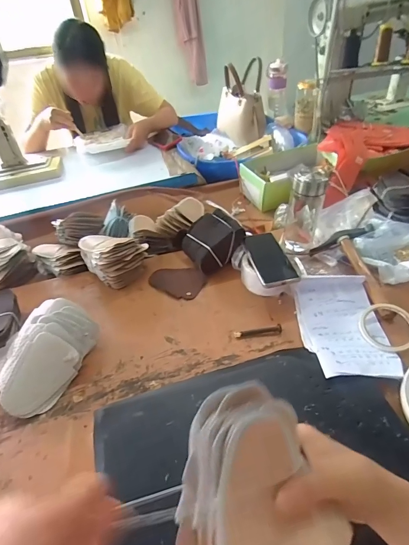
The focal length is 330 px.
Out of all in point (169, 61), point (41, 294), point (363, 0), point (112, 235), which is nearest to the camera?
point (41, 294)

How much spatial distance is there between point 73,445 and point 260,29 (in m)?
2.468

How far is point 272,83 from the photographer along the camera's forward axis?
4.484ft

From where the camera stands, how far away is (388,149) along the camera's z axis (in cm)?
105.8

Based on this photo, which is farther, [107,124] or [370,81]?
[370,81]

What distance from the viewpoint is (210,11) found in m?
2.073

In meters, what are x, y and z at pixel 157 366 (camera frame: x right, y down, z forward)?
(-0.082, 0.165, 0.578)

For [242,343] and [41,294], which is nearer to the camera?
[242,343]

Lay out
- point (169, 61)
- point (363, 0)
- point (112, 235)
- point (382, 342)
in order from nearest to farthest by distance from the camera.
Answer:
point (382, 342) < point (112, 235) < point (363, 0) < point (169, 61)

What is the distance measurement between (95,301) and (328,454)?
551mm

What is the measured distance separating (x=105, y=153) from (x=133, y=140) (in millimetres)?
112

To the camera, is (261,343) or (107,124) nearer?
(261,343)

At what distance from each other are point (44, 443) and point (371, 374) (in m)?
0.505

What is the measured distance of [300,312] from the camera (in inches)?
24.98

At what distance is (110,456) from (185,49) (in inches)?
92.69

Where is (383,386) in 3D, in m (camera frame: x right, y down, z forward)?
(0.277, 0.176, 0.513)

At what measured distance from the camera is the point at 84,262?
2.611 ft

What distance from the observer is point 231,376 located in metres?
0.522

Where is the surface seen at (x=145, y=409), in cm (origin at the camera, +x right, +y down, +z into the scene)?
(-8.9, 20.6, 49.7)

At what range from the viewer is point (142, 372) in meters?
0.572

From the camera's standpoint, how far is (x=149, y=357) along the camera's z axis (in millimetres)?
592

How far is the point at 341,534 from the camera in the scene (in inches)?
10.44

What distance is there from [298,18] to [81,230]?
1890mm
